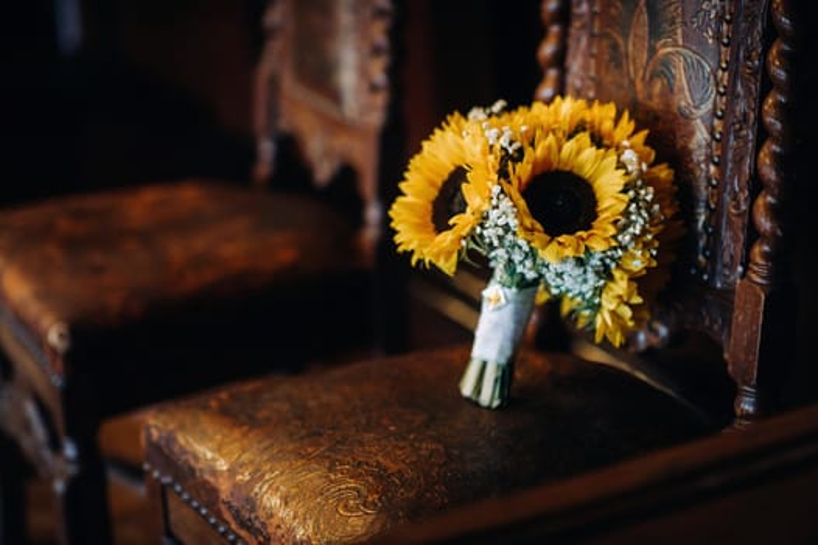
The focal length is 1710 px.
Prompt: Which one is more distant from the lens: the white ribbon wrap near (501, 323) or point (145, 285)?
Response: Point (145, 285).

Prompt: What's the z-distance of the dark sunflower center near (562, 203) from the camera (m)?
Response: Approx. 1.544 m.

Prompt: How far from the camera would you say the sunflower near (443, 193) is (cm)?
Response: Approx. 158.4 cm.

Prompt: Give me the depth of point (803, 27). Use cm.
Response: Approx. 148.8 cm.

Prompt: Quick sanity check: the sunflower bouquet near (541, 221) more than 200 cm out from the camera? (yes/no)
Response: No.

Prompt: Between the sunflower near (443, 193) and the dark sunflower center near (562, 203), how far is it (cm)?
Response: Approx. 11.4 cm.

